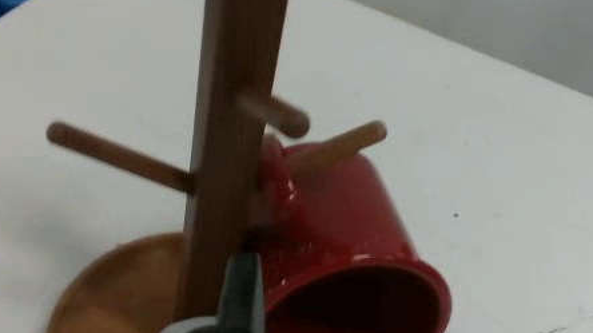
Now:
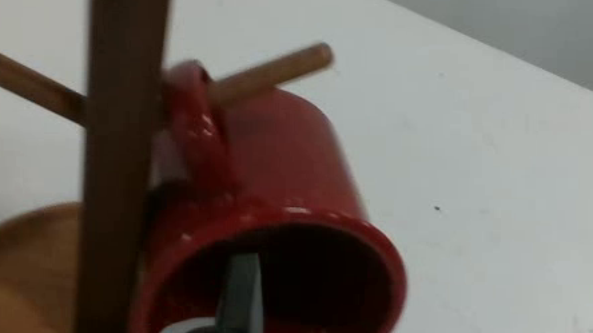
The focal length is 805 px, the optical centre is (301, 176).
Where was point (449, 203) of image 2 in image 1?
[465, 210]
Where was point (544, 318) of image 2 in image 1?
[553, 308]
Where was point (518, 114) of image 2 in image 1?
[519, 120]
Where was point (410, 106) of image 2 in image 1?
[423, 120]
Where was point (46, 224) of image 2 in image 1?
[133, 257]
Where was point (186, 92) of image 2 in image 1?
[272, 165]
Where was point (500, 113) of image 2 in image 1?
[502, 120]
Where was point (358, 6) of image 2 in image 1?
[368, 25]
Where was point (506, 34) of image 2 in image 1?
[496, 23]
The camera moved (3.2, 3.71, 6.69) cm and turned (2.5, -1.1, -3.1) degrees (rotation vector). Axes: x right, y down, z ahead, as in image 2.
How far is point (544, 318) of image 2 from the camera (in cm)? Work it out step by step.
Same point in image 1: (553, 308)
Lens distortion: small
With the camera's turn undone = (553, 308) rotated by (-2.5, 1.1, 3.1) degrees = (564, 359)
Shift in y = 359 - 318 = 41 px
Pixels from centre = 359 - 176 = 183 px
Depth = (focal length * move down - pixels from centre * move ahead) / shift = (805 * 3.71 - 183 * 6.69) / 41 = (2986.55 - 1224.27) / 41 = 1762.28 / 41 = 43.0 cm
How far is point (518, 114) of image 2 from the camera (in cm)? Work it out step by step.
Same point in image 1: (519, 120)
Lens distortion: small
With the camera's turn undone = (519, 120) rotated by (-2.5, 1.1, 3.1) degrees = (537, 167)
Shift in y = 167 - 114 = 53 px
Pixels from centre = 167 - 176 = -9 px
Depth = (focal length * move down - pixels from centre * move ahead) / shift = (805 * 3.71 - (-9) * 6.69) / 53 = (2986.55 - (-60.21)) / 53 = 3046.76 / 53 = 57.5 cm
